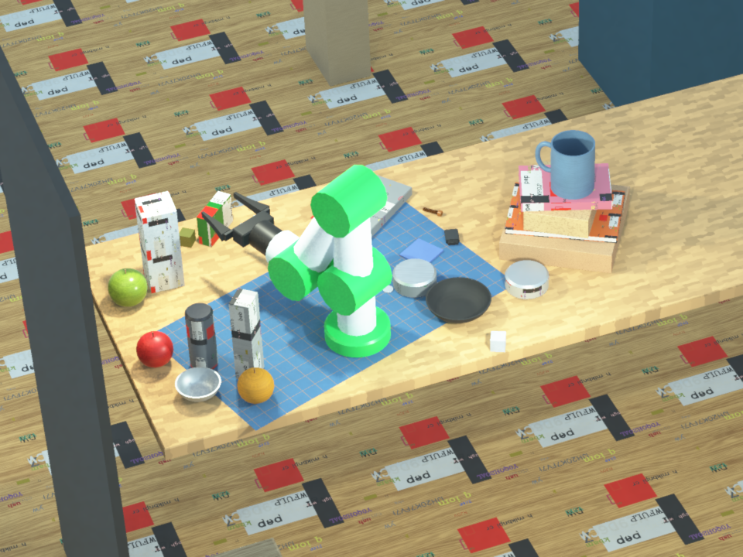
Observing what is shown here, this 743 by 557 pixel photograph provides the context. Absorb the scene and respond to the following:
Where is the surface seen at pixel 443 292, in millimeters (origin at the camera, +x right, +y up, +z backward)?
(138, -28, -4931)

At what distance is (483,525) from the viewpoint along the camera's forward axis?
5616 mm

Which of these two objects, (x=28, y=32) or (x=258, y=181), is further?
(x=28, y=32)

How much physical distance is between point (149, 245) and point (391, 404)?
117.7cm

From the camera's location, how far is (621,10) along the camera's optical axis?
21.496ft

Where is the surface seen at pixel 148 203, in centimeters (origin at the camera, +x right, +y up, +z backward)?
(-42.7, 14.3, -489.5)

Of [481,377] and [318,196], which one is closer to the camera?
[318,196]

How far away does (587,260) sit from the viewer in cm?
497.0

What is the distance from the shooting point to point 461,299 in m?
4.930

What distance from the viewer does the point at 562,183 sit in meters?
4.947

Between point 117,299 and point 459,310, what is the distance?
66.0 cm

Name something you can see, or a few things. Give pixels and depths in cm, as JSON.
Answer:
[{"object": "tile", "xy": [421, 251], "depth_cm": 504.5}, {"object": "box", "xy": [246, 331], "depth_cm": 469.4}]

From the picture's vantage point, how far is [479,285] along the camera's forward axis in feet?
16.148

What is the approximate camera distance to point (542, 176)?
16.479ft

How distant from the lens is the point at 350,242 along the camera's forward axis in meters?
4.667

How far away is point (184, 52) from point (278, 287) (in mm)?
2346

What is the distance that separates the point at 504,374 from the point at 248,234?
1.296 m

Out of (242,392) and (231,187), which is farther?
(231,187)
